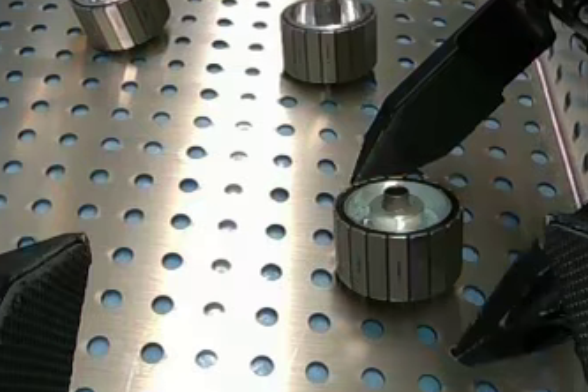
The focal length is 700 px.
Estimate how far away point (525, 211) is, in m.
0.237
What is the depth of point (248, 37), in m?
0.297
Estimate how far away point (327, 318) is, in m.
0.207
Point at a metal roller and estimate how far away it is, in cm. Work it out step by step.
Location: (399, 226)
Endpoints: (336, 239), (461, 239)
Size in the image = 461 - 336 = 125 px
Actual size ≈ 3.6 cm
Depth = focal length * actual size / size in the image = 700 * 3.6 / 125 = 20.2 cm
